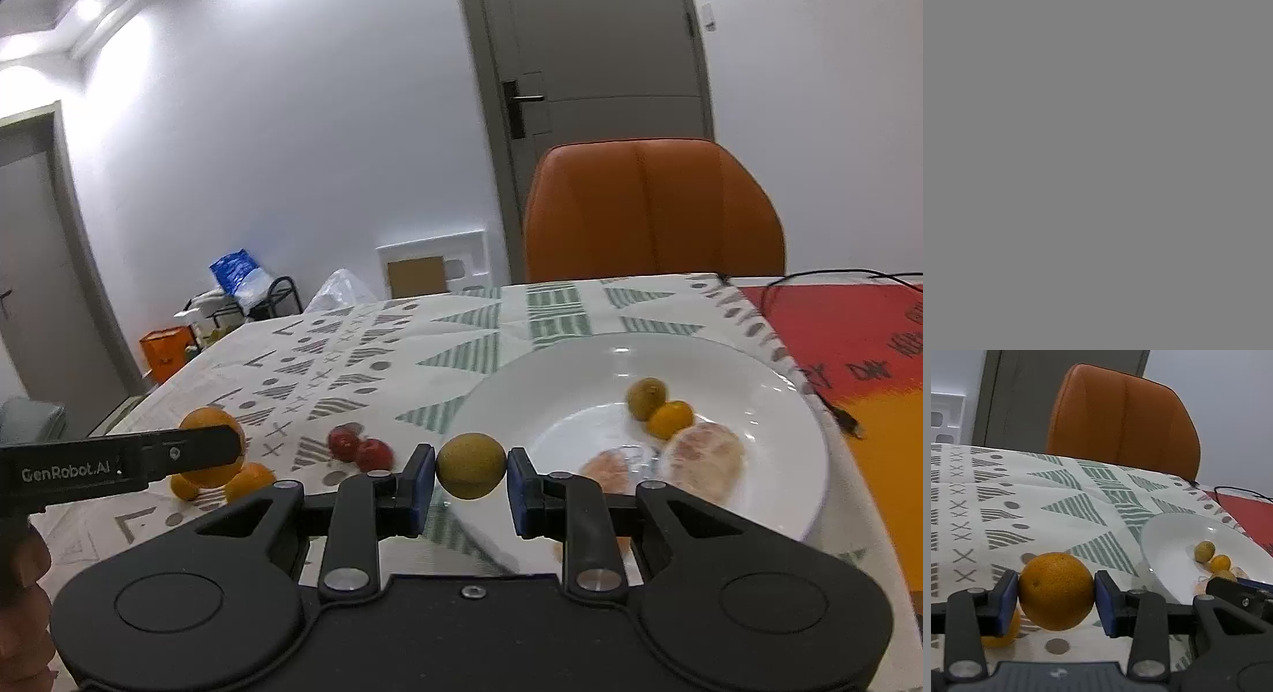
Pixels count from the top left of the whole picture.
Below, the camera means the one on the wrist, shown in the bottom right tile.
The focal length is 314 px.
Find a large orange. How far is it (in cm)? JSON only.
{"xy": [1055, 591], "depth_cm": 13.1}
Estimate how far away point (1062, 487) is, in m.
0.432
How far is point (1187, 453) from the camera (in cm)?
84.1
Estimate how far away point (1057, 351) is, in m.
1.538
